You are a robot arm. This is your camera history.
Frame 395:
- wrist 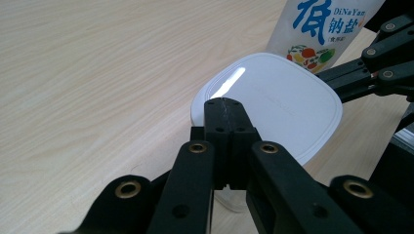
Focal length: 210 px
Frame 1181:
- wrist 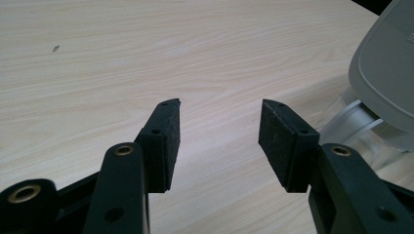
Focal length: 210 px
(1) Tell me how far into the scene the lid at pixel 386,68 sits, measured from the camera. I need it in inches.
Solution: approx. 5.4 inches
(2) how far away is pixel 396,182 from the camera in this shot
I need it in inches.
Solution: approx. 9.0 inches
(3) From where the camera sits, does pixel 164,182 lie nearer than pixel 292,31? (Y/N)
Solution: Y
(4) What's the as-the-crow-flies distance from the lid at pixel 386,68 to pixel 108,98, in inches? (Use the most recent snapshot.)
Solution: approx. 10.0 inches
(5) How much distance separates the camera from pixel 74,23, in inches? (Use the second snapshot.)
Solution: approx. 12.8 inches
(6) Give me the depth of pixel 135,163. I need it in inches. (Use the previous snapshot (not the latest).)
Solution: approx. 8.6 inches
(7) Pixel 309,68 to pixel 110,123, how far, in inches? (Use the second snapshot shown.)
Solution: approx. 11.8 inches
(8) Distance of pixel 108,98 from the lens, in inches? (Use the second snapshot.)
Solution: approx. 9.6 inches
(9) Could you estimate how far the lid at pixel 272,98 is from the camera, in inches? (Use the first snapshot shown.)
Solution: approx. 4.7 inches
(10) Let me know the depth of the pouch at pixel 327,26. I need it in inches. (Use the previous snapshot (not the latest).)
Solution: approx. 8.2 inches
